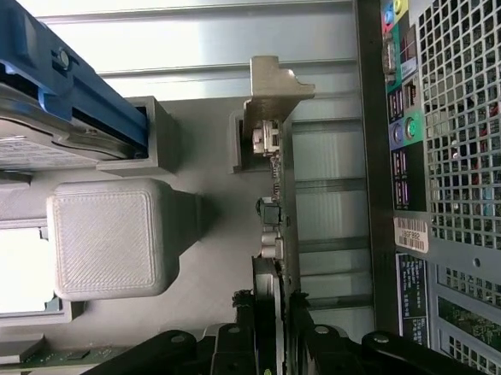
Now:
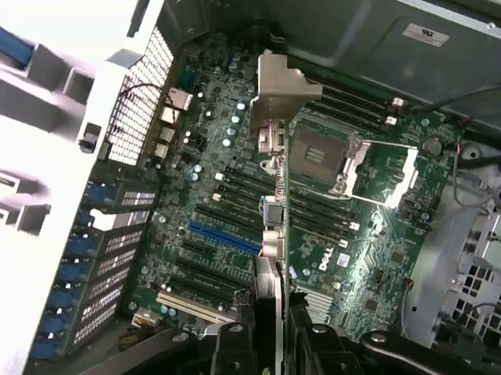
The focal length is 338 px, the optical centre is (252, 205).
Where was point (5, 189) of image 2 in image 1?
hidden
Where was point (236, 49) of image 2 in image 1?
out of view
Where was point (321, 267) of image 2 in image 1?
out of view
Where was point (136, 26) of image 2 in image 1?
out of view
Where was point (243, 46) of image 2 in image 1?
out of view
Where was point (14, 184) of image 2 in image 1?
hidden
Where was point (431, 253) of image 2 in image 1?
out of view
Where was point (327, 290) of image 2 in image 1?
out of view
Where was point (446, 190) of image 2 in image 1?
out of view
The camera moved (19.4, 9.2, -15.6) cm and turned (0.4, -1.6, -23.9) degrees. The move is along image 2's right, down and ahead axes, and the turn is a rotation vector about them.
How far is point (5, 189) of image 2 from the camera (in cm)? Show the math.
Match in image 1: hidden, so can't triangulate
Depth by eye ≈ 37.2 cm
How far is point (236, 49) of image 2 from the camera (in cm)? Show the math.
Match in image 1: out of view, so can't triangulate
Depth by eye ≈ 35.7 cm
